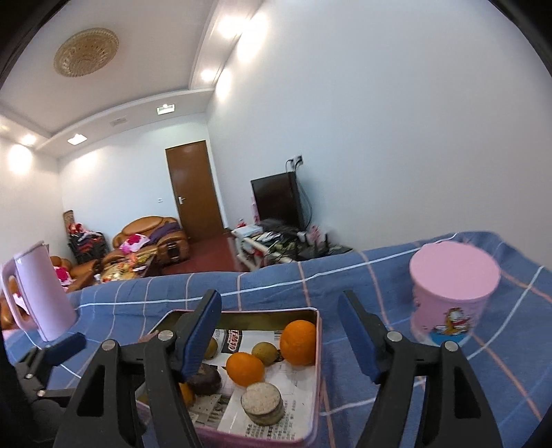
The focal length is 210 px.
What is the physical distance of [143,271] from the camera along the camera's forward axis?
1.668m

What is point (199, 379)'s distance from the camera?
6.45 inches

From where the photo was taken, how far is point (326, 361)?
19.3cm

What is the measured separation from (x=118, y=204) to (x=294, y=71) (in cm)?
399.1

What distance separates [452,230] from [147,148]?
190.01 inches

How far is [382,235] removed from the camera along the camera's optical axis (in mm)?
1094

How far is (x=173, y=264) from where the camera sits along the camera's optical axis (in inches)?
122.27

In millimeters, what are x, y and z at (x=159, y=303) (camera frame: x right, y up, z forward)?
(-195, -108, 297)

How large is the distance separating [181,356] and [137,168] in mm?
4670

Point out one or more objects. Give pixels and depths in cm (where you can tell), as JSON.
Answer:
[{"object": "pink kettle", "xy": [41, 293]}, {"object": "round beige cake", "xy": [263, 403], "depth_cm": 12.9}, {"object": "pink lidded tub", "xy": [452, 293], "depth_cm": 12.8}, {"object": "oranges", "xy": [245, 368], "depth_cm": 16.9}, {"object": "pink tin box", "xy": [315, 374]}]

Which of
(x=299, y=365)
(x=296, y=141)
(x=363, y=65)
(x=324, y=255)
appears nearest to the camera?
(x=299, y=365)

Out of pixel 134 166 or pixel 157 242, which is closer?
pixel 157 242

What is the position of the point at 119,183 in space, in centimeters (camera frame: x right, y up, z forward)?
(-320.8, 109.7, 332.5)

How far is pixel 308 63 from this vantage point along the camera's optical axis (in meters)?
1.092

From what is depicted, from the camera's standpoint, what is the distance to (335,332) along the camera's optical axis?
0.230 meters

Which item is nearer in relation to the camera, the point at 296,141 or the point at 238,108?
the point at 296,141

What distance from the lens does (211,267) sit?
2745 mm

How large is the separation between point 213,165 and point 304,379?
15.105ft
